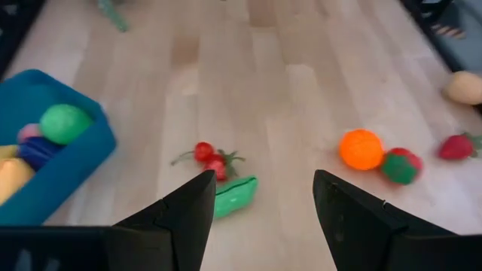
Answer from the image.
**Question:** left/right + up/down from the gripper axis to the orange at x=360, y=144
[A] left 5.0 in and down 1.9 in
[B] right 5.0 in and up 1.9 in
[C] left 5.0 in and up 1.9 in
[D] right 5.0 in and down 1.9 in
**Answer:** D

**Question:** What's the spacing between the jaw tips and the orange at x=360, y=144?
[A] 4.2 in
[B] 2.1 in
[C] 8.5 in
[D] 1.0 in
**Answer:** C

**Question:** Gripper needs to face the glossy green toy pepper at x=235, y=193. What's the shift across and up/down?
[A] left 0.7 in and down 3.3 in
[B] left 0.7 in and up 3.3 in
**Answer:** A

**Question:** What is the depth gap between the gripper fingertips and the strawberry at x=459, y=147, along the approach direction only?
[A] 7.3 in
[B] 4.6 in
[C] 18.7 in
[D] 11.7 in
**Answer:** A

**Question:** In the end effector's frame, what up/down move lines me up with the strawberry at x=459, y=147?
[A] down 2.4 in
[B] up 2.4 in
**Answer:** A

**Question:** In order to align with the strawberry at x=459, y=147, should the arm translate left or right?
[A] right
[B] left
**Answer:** A

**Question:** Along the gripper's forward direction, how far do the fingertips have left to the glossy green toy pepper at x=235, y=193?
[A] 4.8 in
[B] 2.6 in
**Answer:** A

